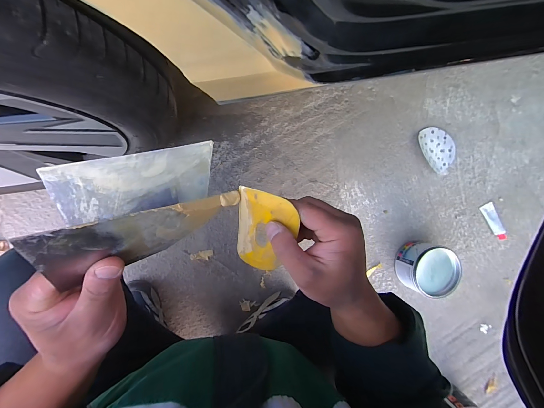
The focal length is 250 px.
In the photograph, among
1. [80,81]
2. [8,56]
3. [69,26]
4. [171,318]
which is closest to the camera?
[8,56]

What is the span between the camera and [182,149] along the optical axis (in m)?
0.23

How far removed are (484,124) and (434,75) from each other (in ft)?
0.76

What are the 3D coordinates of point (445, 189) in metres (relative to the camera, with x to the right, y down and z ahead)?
(0.560, -0.047, 0.799)

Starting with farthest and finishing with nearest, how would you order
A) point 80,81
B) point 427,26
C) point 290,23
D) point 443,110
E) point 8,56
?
point 443,110 → point 427,26 → point 290,23 → point 80,81 → point 8,56

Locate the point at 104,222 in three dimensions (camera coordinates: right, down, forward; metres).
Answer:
(-0.097, 0.011, 0.143)

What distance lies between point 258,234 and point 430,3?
16.37 inches

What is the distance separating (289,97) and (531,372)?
28.83 inches

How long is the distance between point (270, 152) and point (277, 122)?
0.09 metres

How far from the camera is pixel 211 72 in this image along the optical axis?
0.879 ft

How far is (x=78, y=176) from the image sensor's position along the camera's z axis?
215mm

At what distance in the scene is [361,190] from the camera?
763 mm

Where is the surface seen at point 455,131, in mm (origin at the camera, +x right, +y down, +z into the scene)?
(589, -235, 797)

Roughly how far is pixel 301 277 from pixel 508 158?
39.83 inches

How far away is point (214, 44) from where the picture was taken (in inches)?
8.92

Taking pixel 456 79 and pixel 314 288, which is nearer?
pixel 314 288

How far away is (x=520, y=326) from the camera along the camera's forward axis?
372 mm

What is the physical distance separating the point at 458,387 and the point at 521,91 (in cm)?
103.4

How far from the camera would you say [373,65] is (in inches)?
16.14

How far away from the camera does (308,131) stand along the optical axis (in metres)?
0.73

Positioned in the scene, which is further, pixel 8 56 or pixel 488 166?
pixel 488 166

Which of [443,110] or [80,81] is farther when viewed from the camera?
[443,110]

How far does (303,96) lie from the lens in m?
0.73
